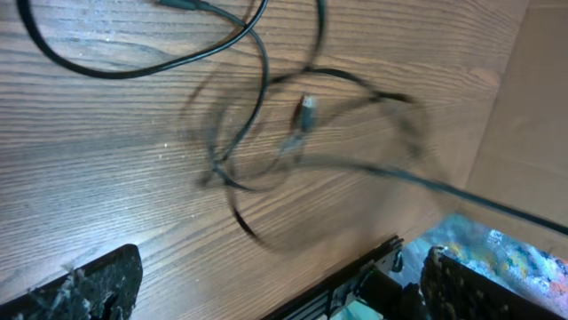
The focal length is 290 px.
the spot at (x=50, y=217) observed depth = 0.208 metres
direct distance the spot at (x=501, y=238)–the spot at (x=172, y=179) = 0.996 metres
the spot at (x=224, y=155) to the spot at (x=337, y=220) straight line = 0.255 metres
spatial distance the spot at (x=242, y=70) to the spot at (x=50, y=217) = 0.192 metres
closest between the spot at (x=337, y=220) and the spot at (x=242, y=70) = the spot at (x=242, y=70)
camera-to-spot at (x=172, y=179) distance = 0.260 metres
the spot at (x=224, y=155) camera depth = 0.288 metres
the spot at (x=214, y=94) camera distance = 0.260 metres
